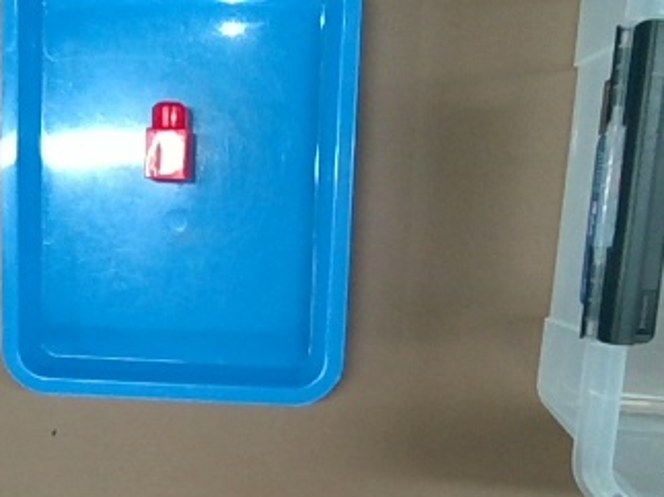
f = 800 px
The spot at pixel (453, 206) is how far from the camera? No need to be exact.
Roughly 64 centimeters.
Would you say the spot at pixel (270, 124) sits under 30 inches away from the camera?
Yes.
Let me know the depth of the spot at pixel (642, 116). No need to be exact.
About 46 centimeters.
